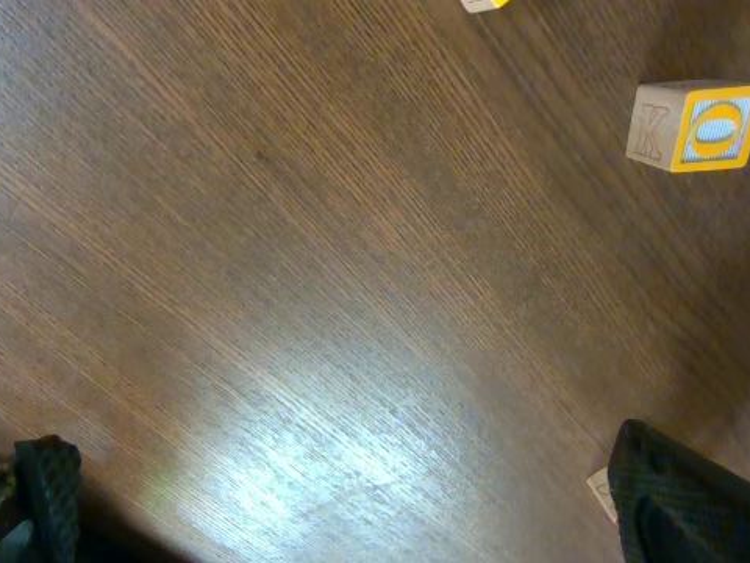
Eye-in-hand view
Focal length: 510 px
The gap from the gripper tips to the block at [694, 119] is around 19.0 centimeters.
